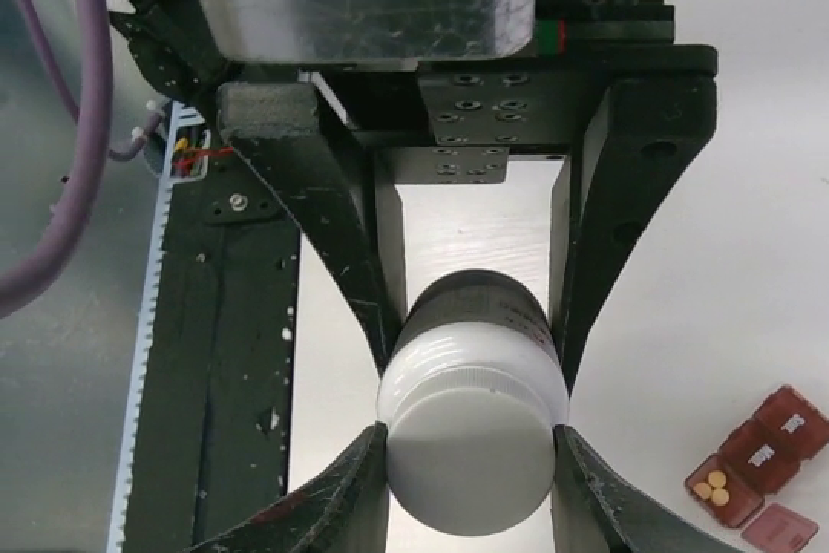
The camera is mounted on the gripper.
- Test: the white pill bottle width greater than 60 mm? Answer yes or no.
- no
